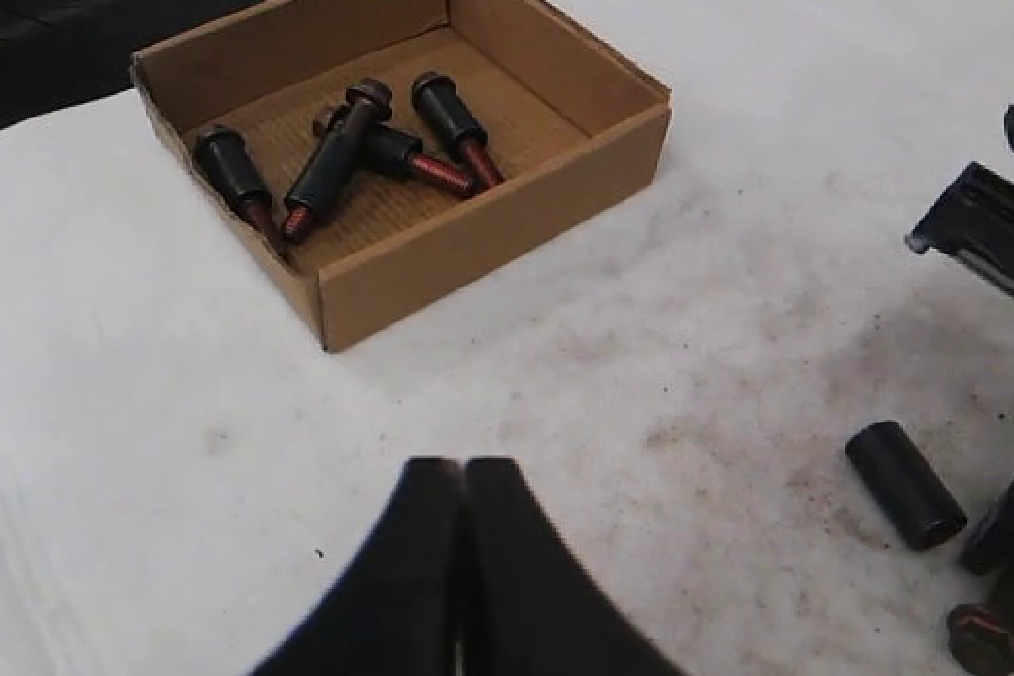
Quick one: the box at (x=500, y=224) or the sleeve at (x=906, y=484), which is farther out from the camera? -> The box lies farther out.
